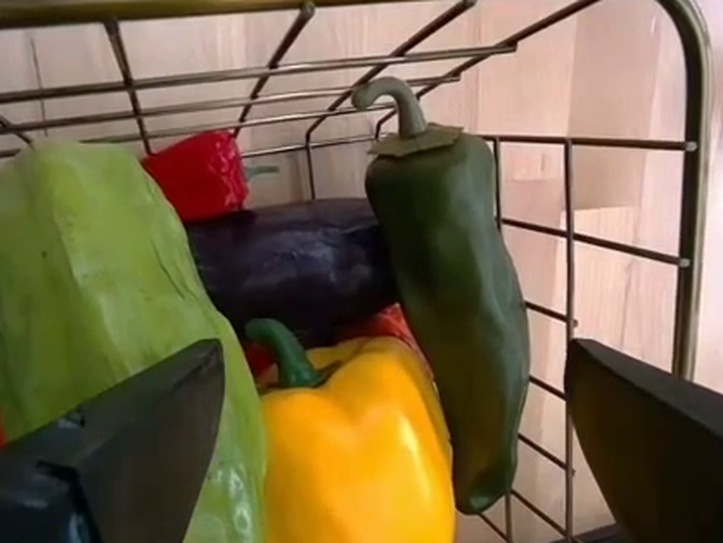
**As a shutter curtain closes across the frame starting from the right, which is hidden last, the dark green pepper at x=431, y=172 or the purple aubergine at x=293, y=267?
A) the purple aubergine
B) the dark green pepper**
A)

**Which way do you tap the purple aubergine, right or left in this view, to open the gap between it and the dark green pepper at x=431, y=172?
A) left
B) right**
A)

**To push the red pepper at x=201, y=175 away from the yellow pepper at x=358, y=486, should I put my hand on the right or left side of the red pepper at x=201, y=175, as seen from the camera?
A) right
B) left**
A)

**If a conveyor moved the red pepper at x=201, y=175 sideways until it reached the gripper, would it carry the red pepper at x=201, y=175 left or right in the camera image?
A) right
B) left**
A)

